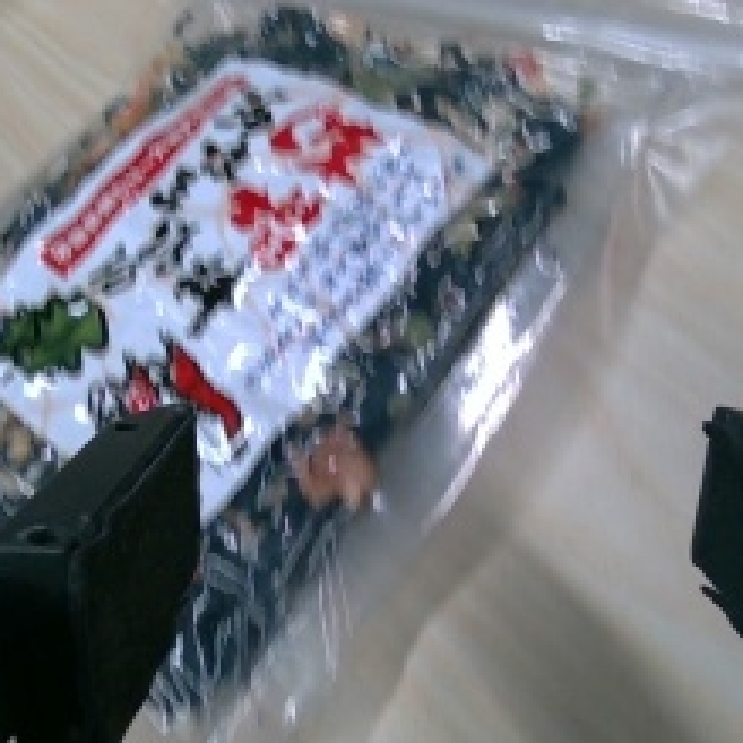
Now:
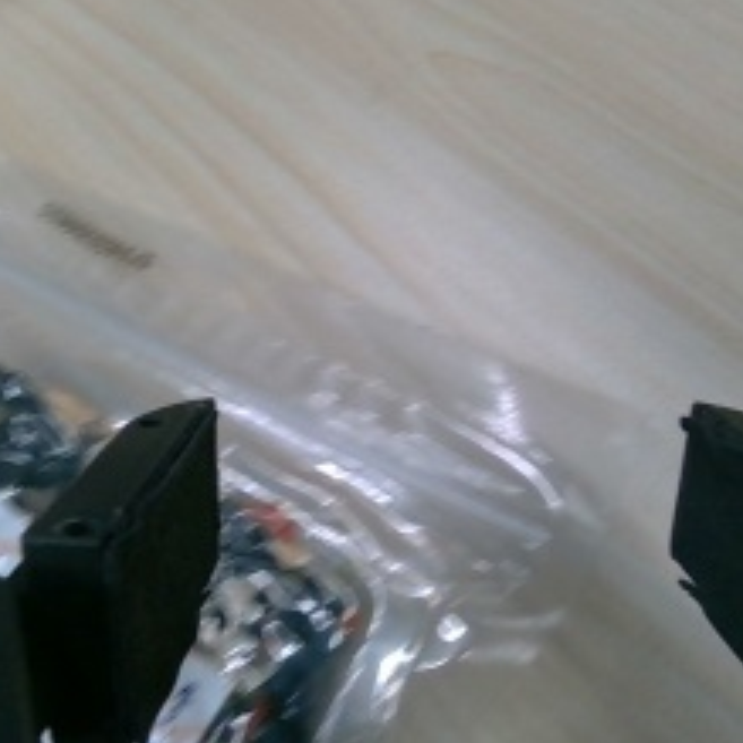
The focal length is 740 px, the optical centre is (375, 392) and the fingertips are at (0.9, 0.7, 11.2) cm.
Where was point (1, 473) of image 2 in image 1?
[294, 61]
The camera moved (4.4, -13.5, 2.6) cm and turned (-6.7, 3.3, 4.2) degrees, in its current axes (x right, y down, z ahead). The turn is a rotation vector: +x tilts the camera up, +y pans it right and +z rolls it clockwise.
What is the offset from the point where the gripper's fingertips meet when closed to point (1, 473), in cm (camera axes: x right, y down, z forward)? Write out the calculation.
Same point in image 1: (294, 61)
Lens distortion: small
Corrected for the turn = (294, 61) rotated by (6.7, -3.3, -4.2) degrees = (215, -44)
Shift in y = -44 − 473 = -517 px
Pixels from centre = -44 − 392 = -436 px
Depth = (focal length × move down − pixels from centre × move ahead) ÷ shift = (740 × (-13.5) − (-436) × 2.6) ÷ (-517) = (-9990 − (-1133.6)) ÷ (-517) = -8856.4 ÷ (-517) = 17.1 cm
Right of the camera = (x − centre x) × depth ÷ focal length = (1 − 375) × 17.1 ÷ 740 = -8.6 cm
Down from the camera = (y − centre y) × depth ÷ focal length = (473 − 392) × 17.1 ÷ 740 = 1.9 cm
Offset = (right, down, depth) − fingertips = (-8.6, 1.9, 17.1) − (0.9, 0.7, 11.2) = (-9.5, 1.2, 5.9) cm
If I closed now, would that point be between the fingertips? no
